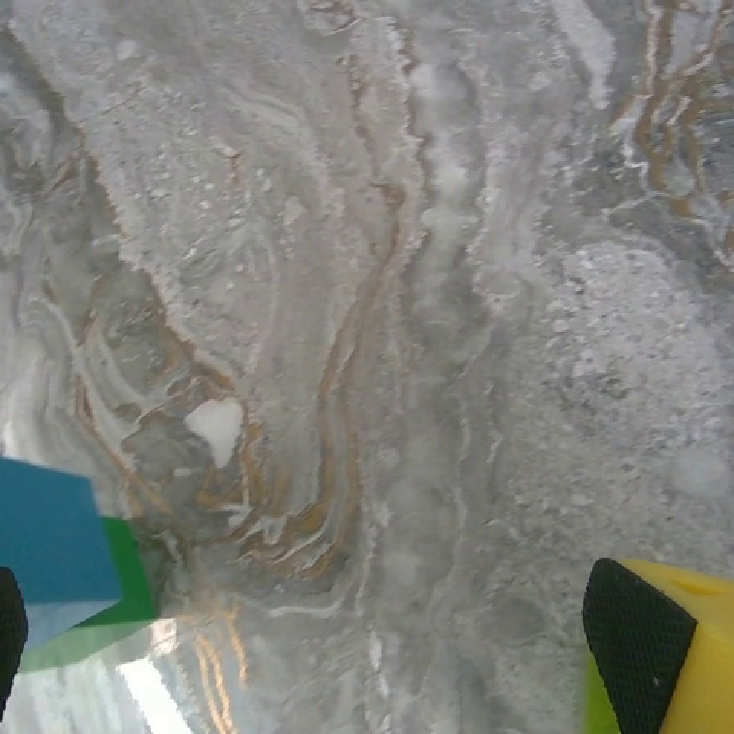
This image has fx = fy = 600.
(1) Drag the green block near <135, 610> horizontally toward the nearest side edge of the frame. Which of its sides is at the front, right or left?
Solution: Left
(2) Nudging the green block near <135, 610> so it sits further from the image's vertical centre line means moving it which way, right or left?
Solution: Left
